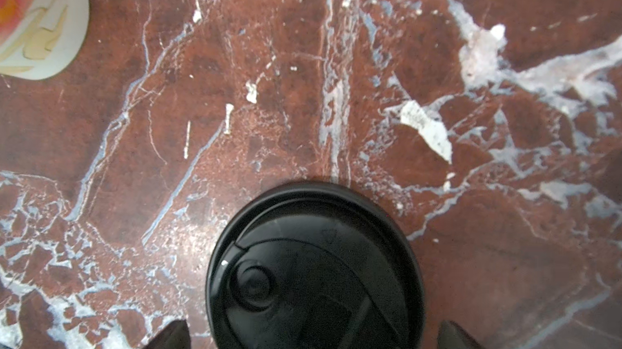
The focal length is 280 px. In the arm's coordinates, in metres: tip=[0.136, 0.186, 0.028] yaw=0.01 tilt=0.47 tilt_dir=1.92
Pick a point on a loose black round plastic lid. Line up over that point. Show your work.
Loose black round plastic lid: at (313, 289)
Where the gripper would land: (314, 324)
Error right in the picture ≈ 0.000 m
Error up in the picture ≈ 0.012 m
Picture right, in the arm's axes = (cos(yaw), sin(yaw)) = (cos(0.01), sin(0.01)) = (1.000, 0.010)
Picture up, in the arm's axes = (-sin(yaw), cos(yaw)) = (-0.010, 1.000)
Move = error right × picture right + error up × picture up = 0.000 × (1.000, 0.010) + 0.012 × (-0.010, 1.000) = (0.000, 0.012) m
New position = tip + move = (0.136, 0.186) + (0.000, 0.012) = (0.136, 0.198) m
Length of the move = √(0.000² + 0.012²) = 0.012 m
Lined up already (within 0.02 m)? 0.012 < 0.02, so yes
